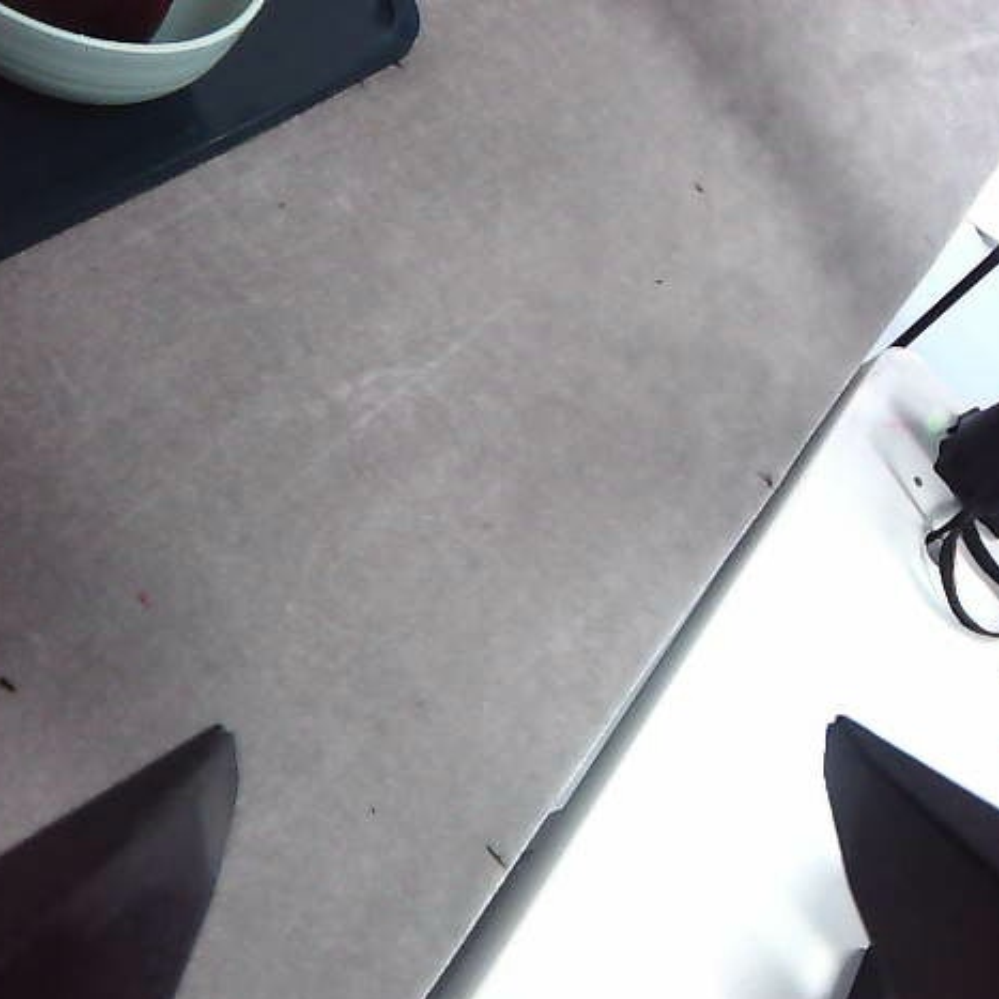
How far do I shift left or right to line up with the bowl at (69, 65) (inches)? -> Left: 5.5 inches.
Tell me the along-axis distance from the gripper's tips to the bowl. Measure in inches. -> 8.4 inches.
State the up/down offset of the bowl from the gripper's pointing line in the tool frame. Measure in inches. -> Up: 3.7 inches.
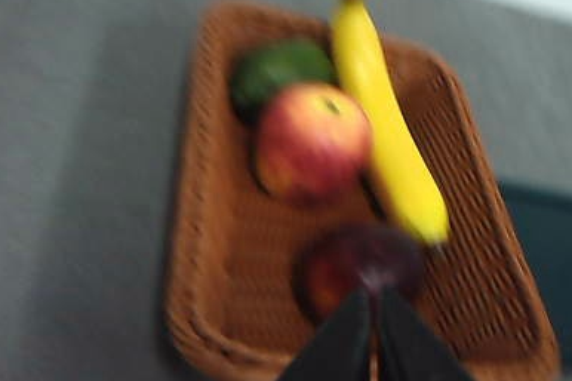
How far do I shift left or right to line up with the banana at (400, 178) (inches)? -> Right: 0.6 inches.
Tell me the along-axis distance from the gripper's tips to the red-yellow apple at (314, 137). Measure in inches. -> 9.9 inches.
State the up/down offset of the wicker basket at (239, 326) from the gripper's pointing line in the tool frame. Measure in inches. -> Down: 5.4 inches.
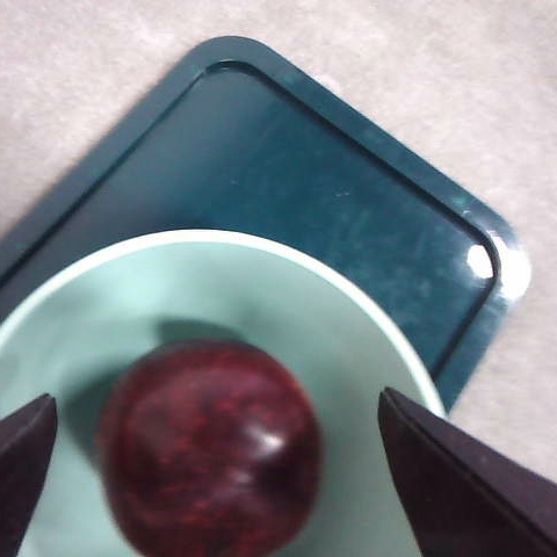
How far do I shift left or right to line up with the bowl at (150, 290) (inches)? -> Left: 0.9 inches.
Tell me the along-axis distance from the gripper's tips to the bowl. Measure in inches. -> 1.6 inches.
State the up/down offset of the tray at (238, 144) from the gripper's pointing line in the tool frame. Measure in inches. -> Up: 1.9 inches.
